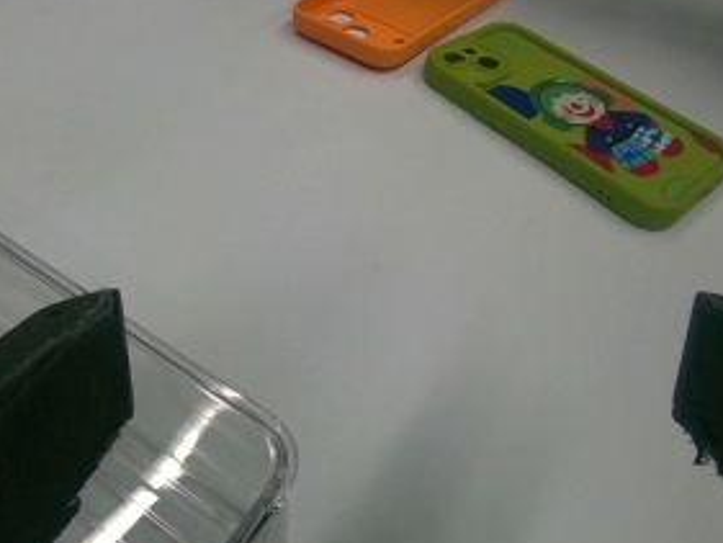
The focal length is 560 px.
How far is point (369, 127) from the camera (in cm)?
27.6
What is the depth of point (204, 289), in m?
0.210
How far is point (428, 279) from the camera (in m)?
0.220
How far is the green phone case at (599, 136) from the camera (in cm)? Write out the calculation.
True span ≈ 15.2 cm
Edge pixels: (440, 45), (704, 196)
Span in the image = √((704 − 440)² + (196 − 45)²) = 304 px
Depth = focal length × true span ÷ span in the image = 560 × 15.2 ÷ 304 = 28.0 cm
